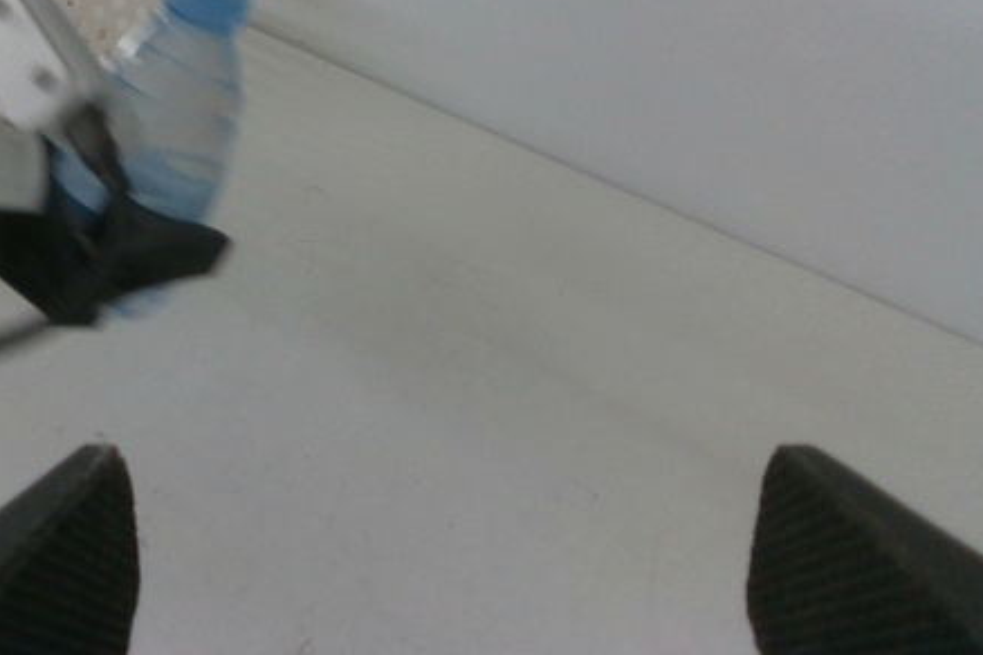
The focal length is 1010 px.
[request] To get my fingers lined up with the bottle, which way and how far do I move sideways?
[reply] left 9.2cm
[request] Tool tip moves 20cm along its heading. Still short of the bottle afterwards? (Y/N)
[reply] Y
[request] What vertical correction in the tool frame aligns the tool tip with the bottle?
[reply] up 0.6cm
